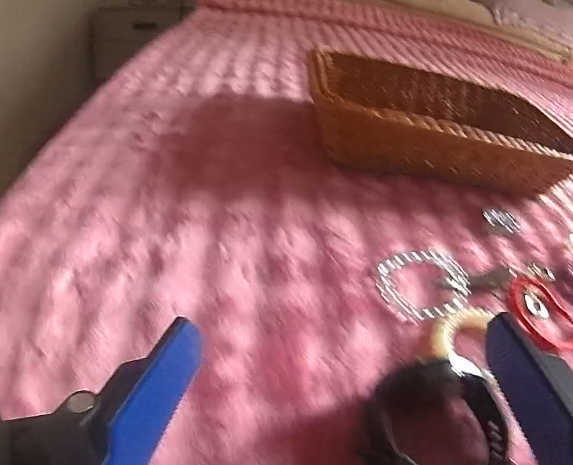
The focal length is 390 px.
Measure the black watch at (434, 438) to the nightstand at (133, 32), straight line. Give it in cm.
Answer:
171.3 centimetres
Give me the range from the camera to the nightstand at (133, 32). Give it in cm.
Answer:
140.6 centimetres
What's the as-the-crow-flies distance from the surface at (414, 251) to the surface at (559, 86)? Give it in cm.
Answer:
109.1 centimetres
How far is the surface at (176, 440) located from the surface at (568, 212)? Give it in cm.
Answer:
39.1 centimetres
How far is the black watch at (434, 438) from where the picture was taken? Give it in cm.
Answer:
15.2 centimetres
i need the depth for the surface at (244, 205)
Give it in cm.
Answer:
26.6 centimetres
Find the distance between the surface at (568, 212) and the camera. Give it in cm.
Answer:
32.4 centimetres
How far away from the viewer does the surface at (414, 251) sit? Give it in cm.
Answer:
25.1 centimetres
